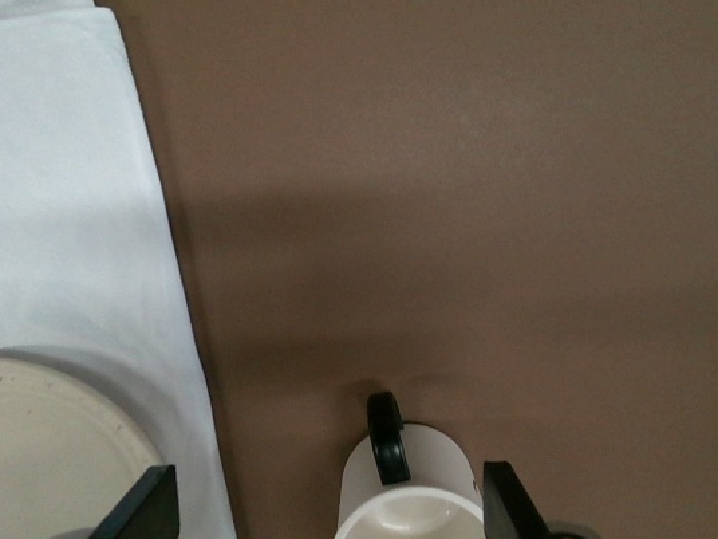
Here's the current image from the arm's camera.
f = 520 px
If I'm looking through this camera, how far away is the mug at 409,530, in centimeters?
35.0 centimeters.
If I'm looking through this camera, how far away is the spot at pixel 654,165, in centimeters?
31.1 centimeters.
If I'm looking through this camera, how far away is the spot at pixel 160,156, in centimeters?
31.8 centimeters.
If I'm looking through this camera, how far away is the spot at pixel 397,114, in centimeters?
31.0 centimeters.
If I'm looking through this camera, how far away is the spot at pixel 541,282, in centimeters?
32.4 centimeters.
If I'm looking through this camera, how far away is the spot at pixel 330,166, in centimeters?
31.6 centimeters.
